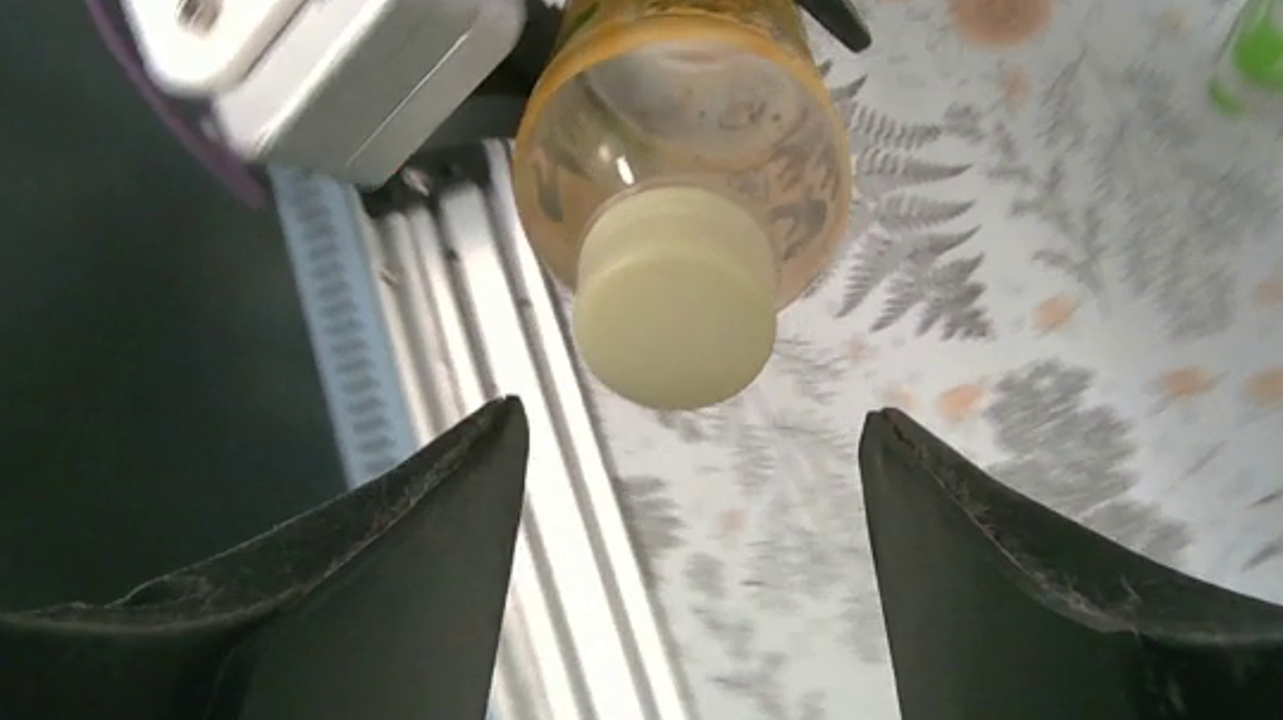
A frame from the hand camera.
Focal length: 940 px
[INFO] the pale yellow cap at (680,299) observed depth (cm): 14
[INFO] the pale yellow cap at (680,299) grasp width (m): 0.03
